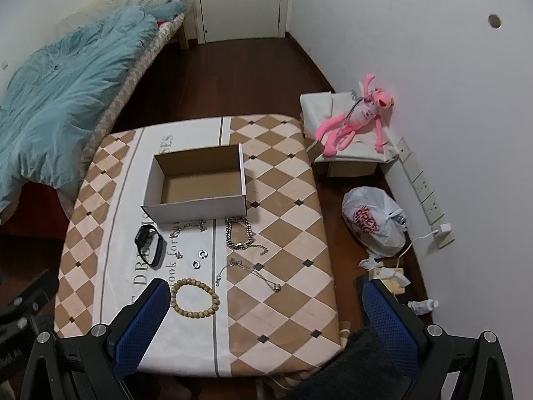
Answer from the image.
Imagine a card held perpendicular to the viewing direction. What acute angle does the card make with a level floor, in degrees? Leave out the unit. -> 32
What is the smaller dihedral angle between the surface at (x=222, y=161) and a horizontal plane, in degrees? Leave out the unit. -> 88
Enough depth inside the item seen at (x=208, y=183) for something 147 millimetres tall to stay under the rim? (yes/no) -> no
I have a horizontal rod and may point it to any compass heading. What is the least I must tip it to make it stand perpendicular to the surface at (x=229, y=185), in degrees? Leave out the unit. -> 88
